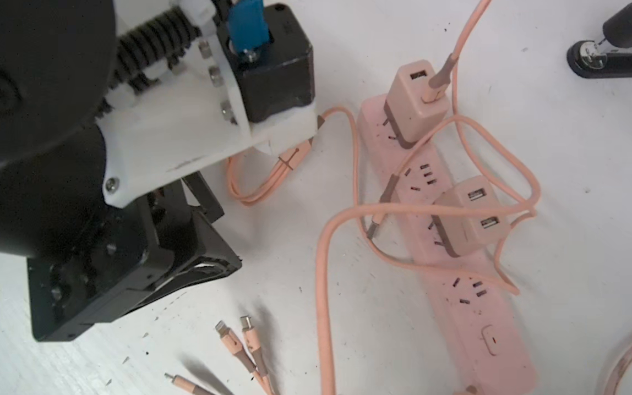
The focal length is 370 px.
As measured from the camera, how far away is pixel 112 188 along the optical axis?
140 millimetres

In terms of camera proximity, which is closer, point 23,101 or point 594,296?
point 23,101

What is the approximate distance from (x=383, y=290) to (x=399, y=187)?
7.5 centimetres

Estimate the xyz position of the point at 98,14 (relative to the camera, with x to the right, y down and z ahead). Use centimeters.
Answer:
(-4.3, -3.3, 7.6)

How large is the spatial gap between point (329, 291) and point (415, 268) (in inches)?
2.67

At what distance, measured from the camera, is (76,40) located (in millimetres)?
72

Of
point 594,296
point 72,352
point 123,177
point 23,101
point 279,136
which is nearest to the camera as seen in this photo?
point 23,101

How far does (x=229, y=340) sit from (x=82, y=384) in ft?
0.323

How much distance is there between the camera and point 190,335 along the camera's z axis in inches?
10.22

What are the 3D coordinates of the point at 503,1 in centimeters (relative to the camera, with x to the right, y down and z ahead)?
(19.2, -18.4, 38.4)

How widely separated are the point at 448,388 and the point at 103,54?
28.4cm

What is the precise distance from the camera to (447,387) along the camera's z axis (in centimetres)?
26.4

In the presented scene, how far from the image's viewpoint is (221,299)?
269 millimetres

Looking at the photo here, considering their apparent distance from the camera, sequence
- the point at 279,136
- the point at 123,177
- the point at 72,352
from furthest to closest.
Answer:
the point at 72,352, the point at 279,136, the point at 123,177

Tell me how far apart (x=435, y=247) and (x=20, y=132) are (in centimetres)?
25.0

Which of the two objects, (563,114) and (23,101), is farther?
(563,114)

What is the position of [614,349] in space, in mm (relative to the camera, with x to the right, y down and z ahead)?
(241, 115, 285)

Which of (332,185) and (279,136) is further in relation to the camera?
(332,185)

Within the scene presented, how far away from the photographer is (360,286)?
0.282 meters

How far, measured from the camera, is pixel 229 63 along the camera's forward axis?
0.465 feet

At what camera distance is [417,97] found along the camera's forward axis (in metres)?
0.251

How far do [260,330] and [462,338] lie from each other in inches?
5.60

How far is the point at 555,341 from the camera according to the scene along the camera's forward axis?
282 millimetres
